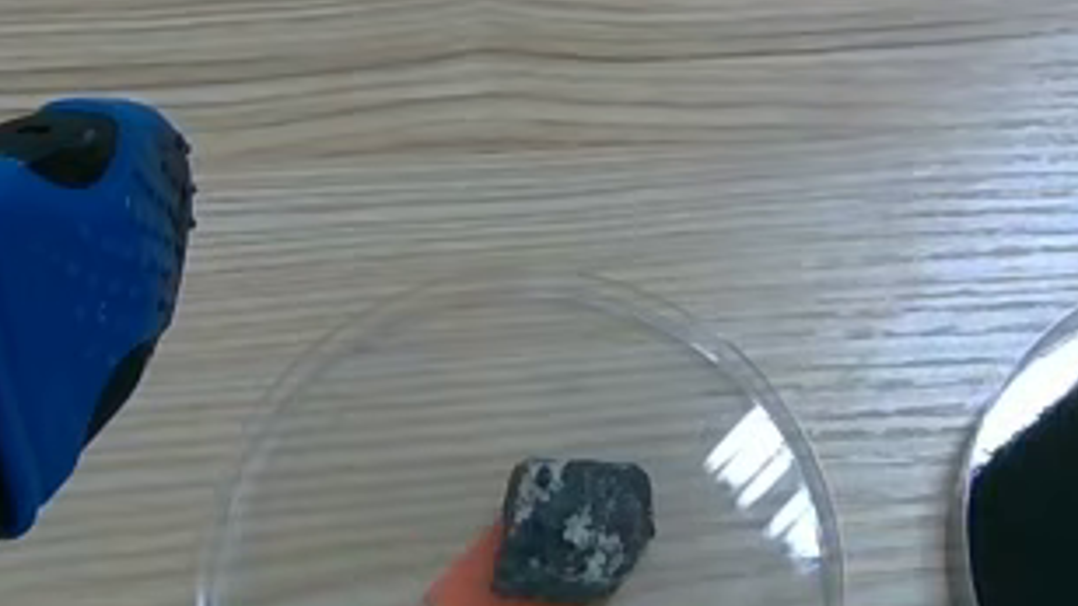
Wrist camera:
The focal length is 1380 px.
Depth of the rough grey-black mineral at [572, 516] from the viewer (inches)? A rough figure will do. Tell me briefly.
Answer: 7 inches or so.
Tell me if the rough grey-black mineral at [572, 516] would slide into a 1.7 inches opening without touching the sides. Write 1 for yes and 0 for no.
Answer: 1
